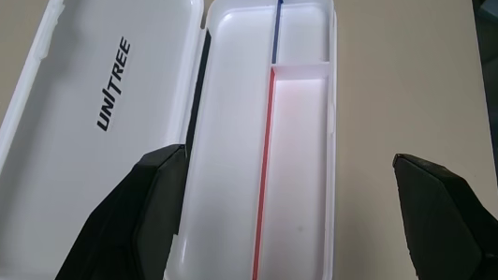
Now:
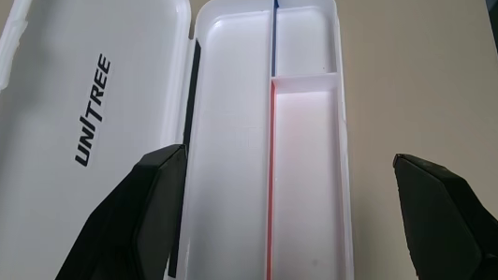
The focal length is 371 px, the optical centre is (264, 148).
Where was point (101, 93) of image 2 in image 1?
[121, 70]
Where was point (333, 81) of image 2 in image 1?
[327, 70]
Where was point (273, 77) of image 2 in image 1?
[273, 64]
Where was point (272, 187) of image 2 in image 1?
[267, 162]
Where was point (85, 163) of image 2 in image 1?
[105, 128]
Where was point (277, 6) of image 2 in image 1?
[281, 1]
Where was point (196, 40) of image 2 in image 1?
[206, 30]
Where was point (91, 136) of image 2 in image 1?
[111, 106]
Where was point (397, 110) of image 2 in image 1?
[383, 98]
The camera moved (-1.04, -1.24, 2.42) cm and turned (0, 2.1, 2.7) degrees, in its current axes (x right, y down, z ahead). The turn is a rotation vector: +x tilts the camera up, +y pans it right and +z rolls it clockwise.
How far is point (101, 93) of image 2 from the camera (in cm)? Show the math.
Match in image 1: (121, 70)
Lens distortion: small
Corrected for the turn = (121, 70) rotated by (0, -2.1, -2.7) degrees = (102, 76)
Parallax in y = 76 − 93 = -17 px
Pixels from centre = 76 − 148 = -72 px
Depth = (focal length × move down − pixels from centre × move ahead) ÷ parallax = (371 × (-1.24) − (-72) × 2.42) ÷ (-17) = (-460.04 − (-174.24)) ÷ (-17) = -285.8 ÷ (-17) = 16.8 cm
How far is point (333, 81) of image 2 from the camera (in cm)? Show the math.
Match in image 1: (327, 70)
Lens distortion: small
Corrected for the turn = (327, 70) rotated by (0, -2.1, -2.7) degrees = (309, 68)
Parallax in x = 309 − 333 = -24 px
Pixels from centre = 309 − 264 = 45 px
Depth = (focal length × move right − pixels from centre × move ahead) ÷ parallax = (371 × (-1.04) − 45 × 2.42) ÷ (-24) = (-385.84 − 108.9) ÷ (-24) = -494.74 ÷ (-24) = 20.6 cm
